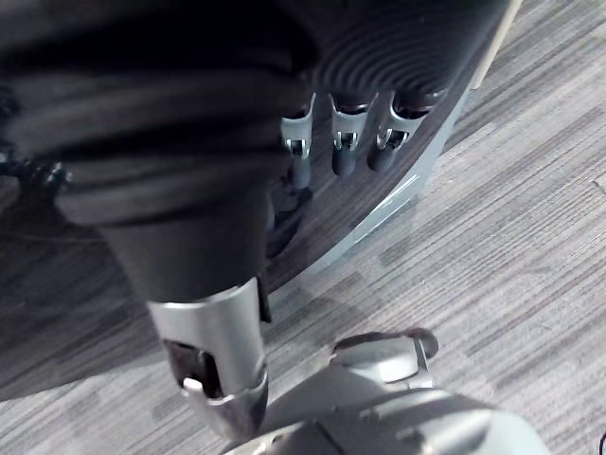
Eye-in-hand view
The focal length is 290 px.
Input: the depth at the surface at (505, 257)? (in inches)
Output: approx. 20.2 in
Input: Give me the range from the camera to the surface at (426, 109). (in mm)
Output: approx. 121 mm
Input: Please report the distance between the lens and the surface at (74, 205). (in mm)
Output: approx. 49 mm
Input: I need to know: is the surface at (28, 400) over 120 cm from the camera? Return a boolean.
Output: false
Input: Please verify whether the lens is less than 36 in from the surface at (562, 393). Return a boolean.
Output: true
